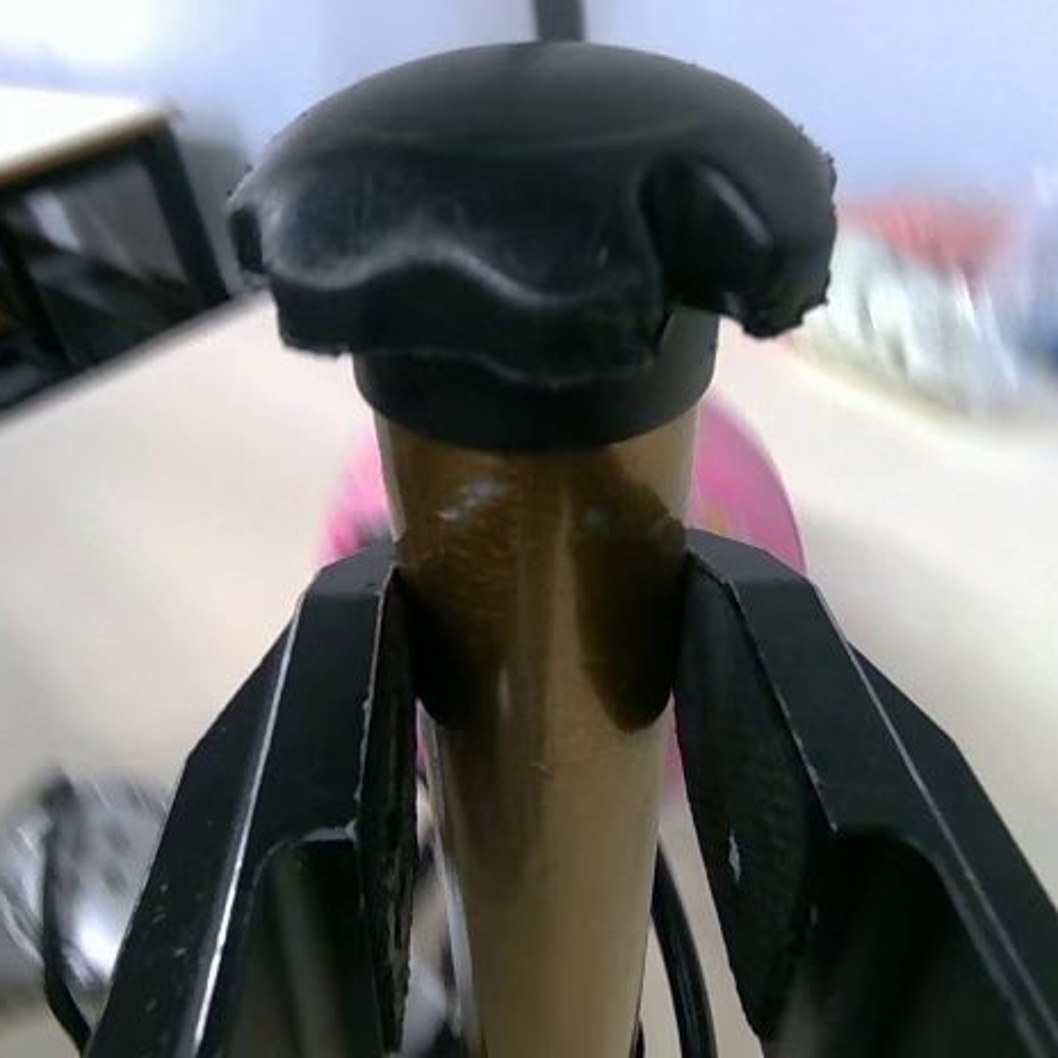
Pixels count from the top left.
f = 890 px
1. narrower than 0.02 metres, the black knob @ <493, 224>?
no
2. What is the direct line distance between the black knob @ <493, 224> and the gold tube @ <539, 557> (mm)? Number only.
28
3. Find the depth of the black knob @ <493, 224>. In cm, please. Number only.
5.9
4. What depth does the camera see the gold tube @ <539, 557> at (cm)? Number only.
7.4
